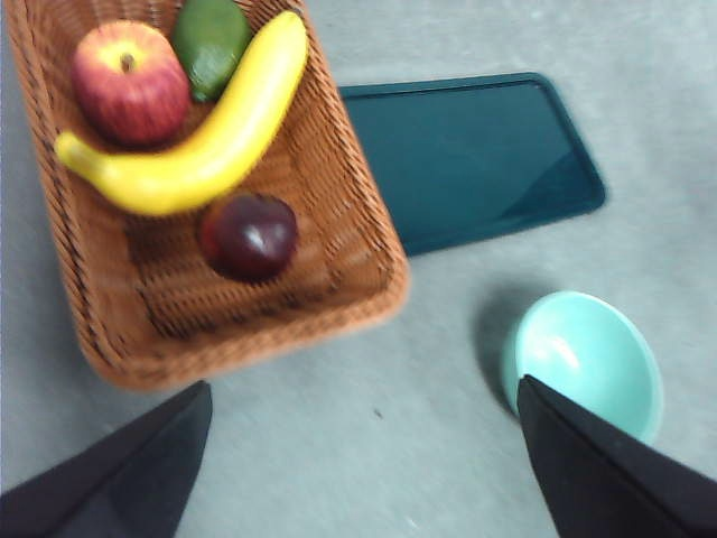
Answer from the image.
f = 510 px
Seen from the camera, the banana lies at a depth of 340 millimeters.
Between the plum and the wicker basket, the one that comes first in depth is the plum.
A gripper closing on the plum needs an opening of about 59 millimeters.
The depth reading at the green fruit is 355 millimeters.
